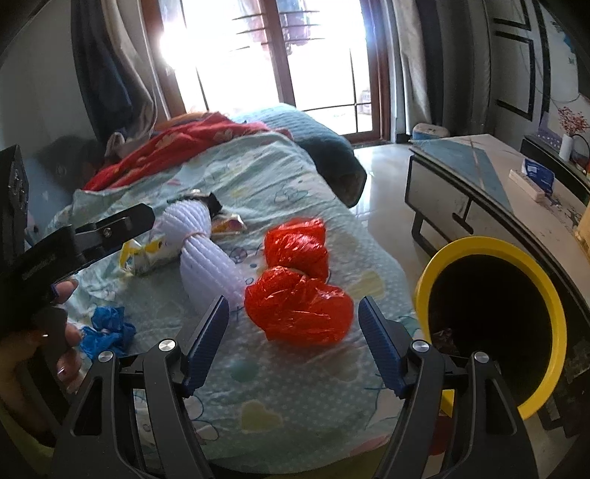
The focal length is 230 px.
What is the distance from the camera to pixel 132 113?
0.908m

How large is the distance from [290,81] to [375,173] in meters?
0.912

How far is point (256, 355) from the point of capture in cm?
15.9

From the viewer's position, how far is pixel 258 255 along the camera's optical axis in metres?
0.239

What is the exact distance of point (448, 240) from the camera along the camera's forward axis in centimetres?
71.6

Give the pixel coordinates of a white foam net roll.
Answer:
(206, 251)

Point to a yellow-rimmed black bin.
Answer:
(493, 315)

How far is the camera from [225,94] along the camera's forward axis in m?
1.377

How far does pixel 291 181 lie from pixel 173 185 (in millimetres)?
244

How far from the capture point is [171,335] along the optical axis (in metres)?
0.178

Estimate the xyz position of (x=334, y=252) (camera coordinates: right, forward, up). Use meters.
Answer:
(0.039, 0.224, -0.013)

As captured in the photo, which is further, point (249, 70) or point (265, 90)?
point (265, 90)

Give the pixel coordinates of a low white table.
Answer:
(493, 177)

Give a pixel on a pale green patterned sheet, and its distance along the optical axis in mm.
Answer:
[277, 389], 137 mm

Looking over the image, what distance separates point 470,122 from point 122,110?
2611 millimetres

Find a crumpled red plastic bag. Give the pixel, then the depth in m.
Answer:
[299, 288], 0.154 m

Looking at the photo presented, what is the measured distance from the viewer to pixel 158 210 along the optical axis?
13.14 inches

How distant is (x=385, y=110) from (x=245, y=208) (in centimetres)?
194.2

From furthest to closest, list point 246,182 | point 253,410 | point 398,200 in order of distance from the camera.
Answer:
point 398,200
point 246,182
point 253,410

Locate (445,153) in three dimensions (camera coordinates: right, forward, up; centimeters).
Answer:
(55.0, 66.2, 31.4)

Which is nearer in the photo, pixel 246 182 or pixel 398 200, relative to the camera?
pixel 246 182

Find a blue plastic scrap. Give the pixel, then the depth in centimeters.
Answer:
(105, 329), 16.4 centimeters

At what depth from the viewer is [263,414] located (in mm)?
125
